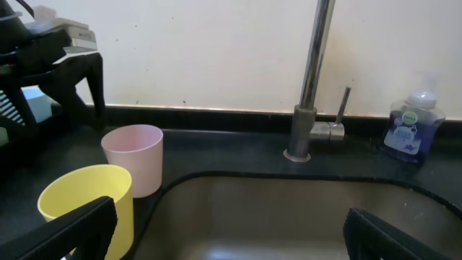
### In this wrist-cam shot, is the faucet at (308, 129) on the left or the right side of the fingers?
Right

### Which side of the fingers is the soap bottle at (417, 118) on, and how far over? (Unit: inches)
Right: 12.6 in

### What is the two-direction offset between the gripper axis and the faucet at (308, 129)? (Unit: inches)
Right: 4.9 in, down: 4.2 in

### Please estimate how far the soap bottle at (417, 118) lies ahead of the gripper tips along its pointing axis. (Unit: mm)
Roughly 302 mm

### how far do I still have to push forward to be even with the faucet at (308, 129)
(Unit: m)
Roughly 0.275 m

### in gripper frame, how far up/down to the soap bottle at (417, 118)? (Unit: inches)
Down: 3.8 in

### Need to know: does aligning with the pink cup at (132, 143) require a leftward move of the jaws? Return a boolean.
True

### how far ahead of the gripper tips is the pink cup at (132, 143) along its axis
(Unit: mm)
Roughly 212 mm

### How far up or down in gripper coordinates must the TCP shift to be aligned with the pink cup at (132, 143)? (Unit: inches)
Down: 3.9 in

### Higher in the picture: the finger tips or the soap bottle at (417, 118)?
The soap bottle at (417, 118)

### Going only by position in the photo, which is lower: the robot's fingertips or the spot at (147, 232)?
The spot at (147, 232)

